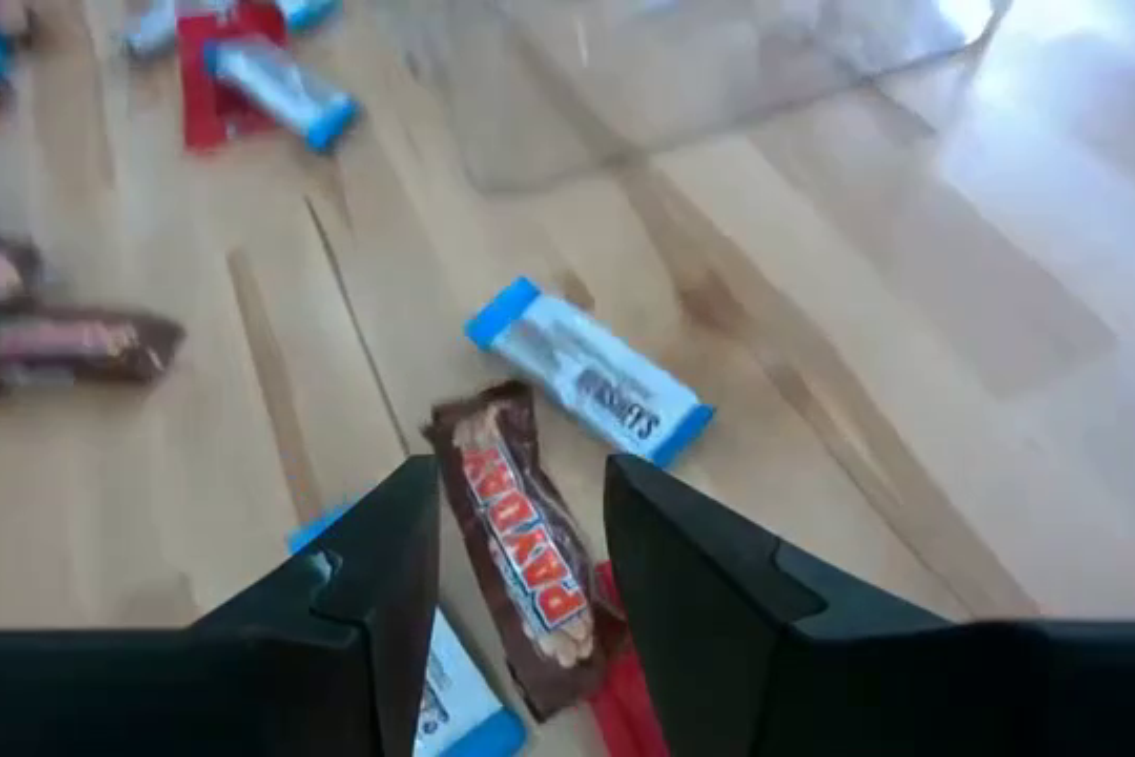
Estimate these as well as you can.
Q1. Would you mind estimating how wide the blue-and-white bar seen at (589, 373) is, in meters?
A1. Just about 0.030m.

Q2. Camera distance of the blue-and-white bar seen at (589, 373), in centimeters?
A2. Roughly 23.0cm from the viewpoint.

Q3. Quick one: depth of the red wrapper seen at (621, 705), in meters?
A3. Around 0.192m.

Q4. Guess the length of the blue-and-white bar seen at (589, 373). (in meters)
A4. 0.086m end to end.

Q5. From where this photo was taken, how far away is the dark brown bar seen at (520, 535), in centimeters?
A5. 21.0cm, roughly.

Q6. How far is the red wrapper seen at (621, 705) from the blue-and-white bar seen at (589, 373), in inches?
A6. It's about 4.0in.

